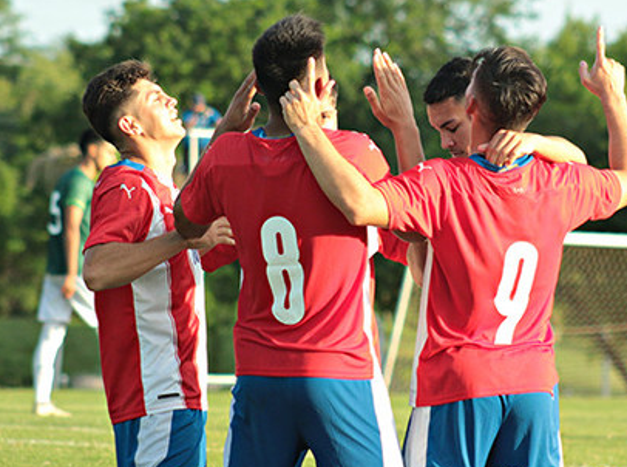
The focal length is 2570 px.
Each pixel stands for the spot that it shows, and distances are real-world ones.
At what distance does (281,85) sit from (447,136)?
2.17 m

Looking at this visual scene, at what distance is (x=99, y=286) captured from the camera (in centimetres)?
951

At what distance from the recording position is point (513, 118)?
9.29 metres

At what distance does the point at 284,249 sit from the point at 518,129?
1080 millimetres

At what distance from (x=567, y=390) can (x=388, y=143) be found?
45.4 feet

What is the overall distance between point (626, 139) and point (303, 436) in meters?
1.91

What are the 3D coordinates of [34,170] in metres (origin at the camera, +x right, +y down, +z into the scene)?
(-5.66, -1.27, 52.36)

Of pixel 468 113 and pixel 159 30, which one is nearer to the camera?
pixel 468 113

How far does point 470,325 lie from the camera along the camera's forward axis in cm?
912

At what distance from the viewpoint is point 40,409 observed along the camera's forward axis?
2398 centimetres

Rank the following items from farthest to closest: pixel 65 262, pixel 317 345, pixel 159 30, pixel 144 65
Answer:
pixel 159 30 → pixel 65 262 → pixel 144 65 → pixel 317 345

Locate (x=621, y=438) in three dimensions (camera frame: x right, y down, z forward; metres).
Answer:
(2.66, 1.76, 22.10)

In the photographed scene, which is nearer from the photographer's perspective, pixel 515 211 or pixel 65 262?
pixel 515 211

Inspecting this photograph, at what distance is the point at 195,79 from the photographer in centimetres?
7842

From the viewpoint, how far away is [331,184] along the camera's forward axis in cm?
843

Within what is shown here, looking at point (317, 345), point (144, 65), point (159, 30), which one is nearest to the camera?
point (317, 345)

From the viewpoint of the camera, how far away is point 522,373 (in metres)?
9.10

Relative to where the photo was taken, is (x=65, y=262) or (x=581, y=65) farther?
(x=65, y=262)

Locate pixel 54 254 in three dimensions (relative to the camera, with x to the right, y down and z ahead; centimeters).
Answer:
(-238, 19, 2369)

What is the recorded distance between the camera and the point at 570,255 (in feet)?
153

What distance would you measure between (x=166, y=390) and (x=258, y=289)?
0.77m

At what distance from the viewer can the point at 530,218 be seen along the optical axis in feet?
30.3

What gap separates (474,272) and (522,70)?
0.75m
